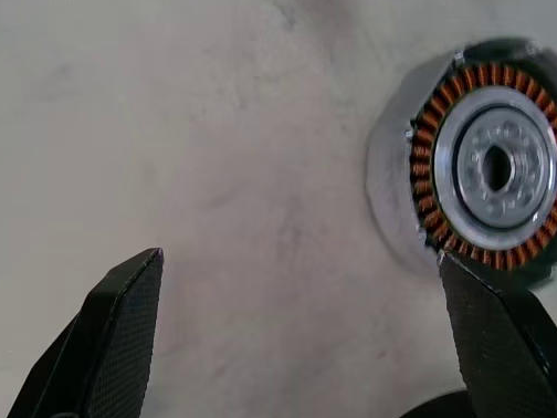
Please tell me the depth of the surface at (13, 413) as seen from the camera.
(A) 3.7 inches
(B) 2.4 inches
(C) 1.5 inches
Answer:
(B)
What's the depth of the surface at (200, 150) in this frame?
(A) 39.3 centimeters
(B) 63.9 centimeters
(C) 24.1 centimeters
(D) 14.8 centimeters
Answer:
(D)
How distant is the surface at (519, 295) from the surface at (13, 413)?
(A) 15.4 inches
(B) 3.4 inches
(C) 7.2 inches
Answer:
(B)
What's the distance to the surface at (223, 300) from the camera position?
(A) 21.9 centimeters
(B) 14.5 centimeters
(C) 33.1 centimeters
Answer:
(B)
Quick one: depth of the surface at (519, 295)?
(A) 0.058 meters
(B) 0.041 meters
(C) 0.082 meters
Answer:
(C)
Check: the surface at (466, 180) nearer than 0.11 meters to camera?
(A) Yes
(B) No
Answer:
(B)
